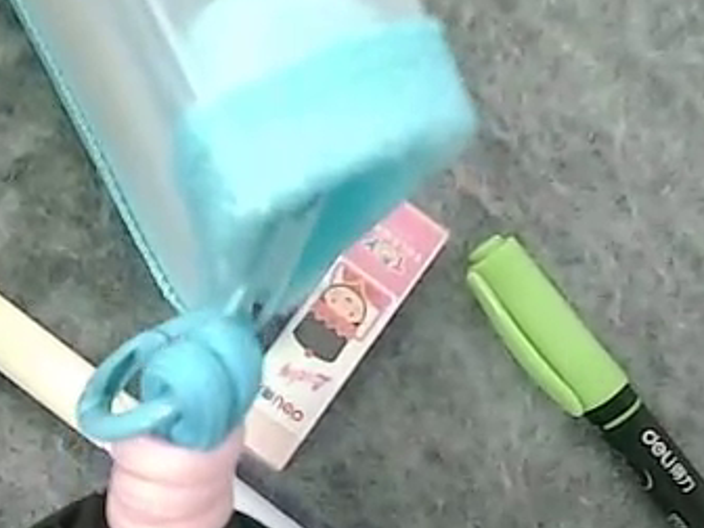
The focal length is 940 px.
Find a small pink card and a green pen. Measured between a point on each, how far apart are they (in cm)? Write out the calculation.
Small pink card: at (367, 283), depth ≈ 19.2 cm
Green pen: at (531, 315), depth ≈ 19.8 cm
Gap in the image plane ≈ 3.6 cm
Depth gap = 19.8 - 19.2 = 0.6 cm
Distance = √(gap in the image plane² + depth gap²) = √(3.6² + 0.6²) = 3.6 cm
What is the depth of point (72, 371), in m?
0.191
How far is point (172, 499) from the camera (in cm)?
12.2
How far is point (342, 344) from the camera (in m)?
0.190
